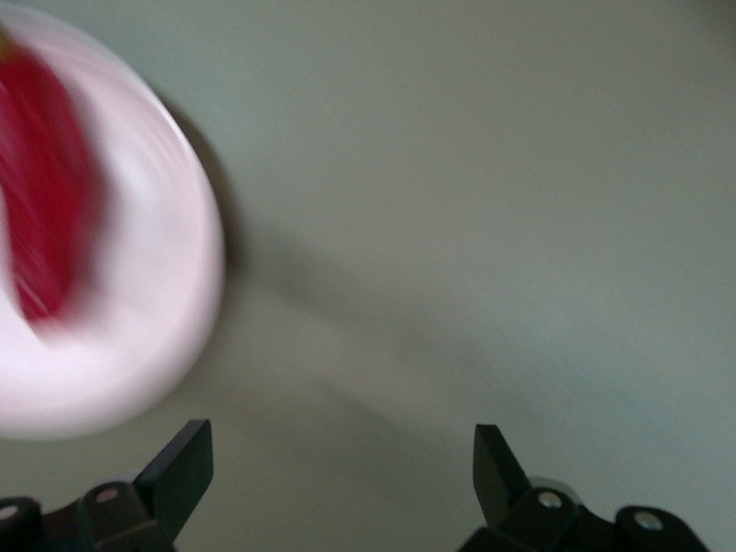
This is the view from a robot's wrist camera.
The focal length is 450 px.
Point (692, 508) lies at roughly 0.283 m from the camera.
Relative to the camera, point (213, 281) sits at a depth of 0.236 m.
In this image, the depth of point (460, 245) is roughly 0.253 m.
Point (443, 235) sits 0.252 m from the camera.
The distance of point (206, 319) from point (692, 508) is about 0.324 m.
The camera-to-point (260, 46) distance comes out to 0.235 m.
